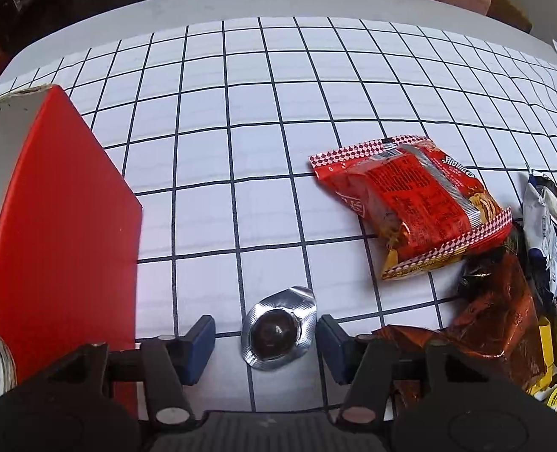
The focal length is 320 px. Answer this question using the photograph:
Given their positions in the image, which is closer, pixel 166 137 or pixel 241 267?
pixel 241 267

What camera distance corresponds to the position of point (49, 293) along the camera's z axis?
0.09 m

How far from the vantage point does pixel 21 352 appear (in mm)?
69

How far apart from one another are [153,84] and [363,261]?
0.21 metres

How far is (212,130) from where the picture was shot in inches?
8.09

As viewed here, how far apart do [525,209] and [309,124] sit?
176mm

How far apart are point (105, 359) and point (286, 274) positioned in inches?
4.21

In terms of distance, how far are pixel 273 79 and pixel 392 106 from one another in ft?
0.31

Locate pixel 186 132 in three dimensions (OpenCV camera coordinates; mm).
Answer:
(-62, -64, 204)

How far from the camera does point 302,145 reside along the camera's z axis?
0.664 ft

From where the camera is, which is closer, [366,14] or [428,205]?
[428,205]

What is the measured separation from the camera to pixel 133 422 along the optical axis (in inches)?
2.01

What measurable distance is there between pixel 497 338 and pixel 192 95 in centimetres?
24.7

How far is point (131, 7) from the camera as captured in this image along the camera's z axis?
0.30 m

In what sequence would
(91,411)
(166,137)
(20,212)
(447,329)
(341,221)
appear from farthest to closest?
(166,137)
(341,221)
(447,329)
(20,212)
(91,411)

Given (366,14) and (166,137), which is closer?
(166,137)

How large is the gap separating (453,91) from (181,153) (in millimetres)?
240

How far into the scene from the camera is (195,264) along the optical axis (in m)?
0.17

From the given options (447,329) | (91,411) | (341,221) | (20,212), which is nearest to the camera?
(91,411)

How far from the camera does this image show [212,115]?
21.1 cm

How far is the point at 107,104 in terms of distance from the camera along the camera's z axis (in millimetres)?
218

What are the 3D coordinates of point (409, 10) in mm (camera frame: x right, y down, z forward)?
(166, -274, 310)

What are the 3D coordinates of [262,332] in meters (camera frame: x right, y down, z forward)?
(-0.008, 0.052, 0.151)
